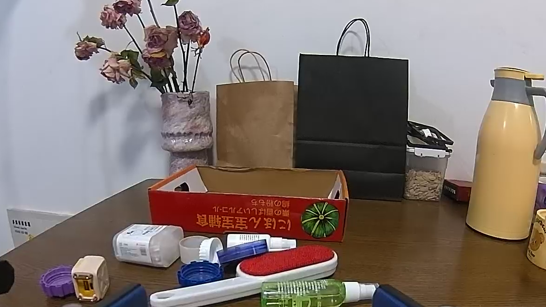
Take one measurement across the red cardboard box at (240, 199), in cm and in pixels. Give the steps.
Actual span ~ 32.3 cm
Endpoints: (148, 194), (347, 206)
Span in pixels = sqrt((347 - 148)**2 + (206 - 194)**2) = 199 px
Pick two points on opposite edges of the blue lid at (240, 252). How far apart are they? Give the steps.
Actual span ~ 6.3 cm
Endpoints: (218, 259), (267, 245)
Span in pixels = sqrt((267 - 218)**2 + (259 - 245)**2) = 51 px
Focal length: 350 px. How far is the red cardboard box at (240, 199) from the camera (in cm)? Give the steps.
Depth = focal length * actual span / span in pixels = 350 * 32.3 / 199 = 56.8 cm
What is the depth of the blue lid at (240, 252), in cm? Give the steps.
Depth = focal length * actual span / span in pixels = 350 * 6.3 / 51 = 43.2 cm
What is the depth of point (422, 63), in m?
0.76
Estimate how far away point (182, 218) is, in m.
0.56
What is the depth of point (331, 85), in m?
0.72
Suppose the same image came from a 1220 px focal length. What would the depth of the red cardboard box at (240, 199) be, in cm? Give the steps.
Depth = focal length * actual span / span in pixels = 1220 * 32.3 / 199 = 198.0 cm
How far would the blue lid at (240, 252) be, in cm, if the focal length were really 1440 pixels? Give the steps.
Depth = focal length * actual span / span in pixels = 1440 * 6.3 / 51 = 177.9 cm
